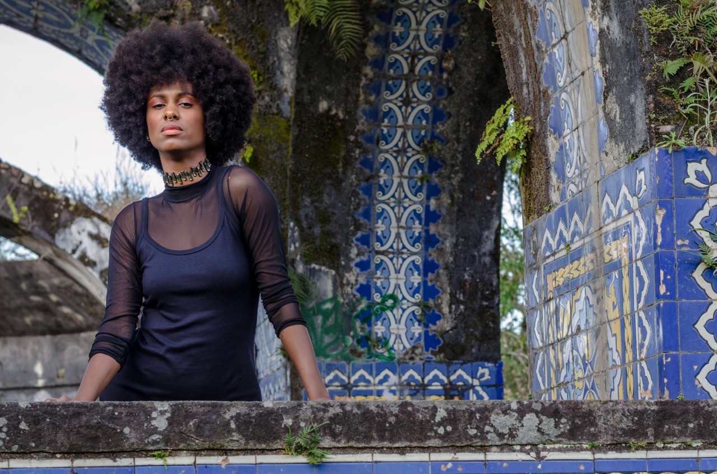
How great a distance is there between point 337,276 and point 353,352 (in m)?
0.46

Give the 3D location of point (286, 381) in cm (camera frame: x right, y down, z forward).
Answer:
(-40, 79, 584)

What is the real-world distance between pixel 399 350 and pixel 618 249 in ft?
10.4

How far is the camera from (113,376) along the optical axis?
9.33ft

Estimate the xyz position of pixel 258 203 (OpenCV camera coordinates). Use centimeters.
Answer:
(-28, -9, 293)

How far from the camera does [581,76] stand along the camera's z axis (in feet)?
11.8

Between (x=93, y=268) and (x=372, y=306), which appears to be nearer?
(x=372, y=306)

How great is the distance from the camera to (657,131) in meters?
3.15

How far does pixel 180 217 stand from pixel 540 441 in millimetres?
1190

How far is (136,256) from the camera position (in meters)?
2.96

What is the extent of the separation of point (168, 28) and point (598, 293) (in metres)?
1.61

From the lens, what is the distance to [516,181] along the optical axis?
10.9 meters

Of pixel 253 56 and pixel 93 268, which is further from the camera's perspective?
pixel 93 268

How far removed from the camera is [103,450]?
7.46 feet

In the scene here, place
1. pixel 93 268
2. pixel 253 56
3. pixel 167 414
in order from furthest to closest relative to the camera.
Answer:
1. pixel 93 268
2. pixel 253 56
3. pixel 167 414

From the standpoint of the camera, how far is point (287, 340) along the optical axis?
9.30 feet

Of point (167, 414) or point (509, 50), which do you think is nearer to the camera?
point (167, 414)

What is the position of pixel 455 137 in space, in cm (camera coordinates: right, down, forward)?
(58, -60, 639)

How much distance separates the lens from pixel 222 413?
230 centimetres

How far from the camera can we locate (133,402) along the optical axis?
2.31 m

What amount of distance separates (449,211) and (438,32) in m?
1.09

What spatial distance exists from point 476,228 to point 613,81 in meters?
3.20

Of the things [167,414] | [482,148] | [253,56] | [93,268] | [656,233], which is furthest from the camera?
[93,268]
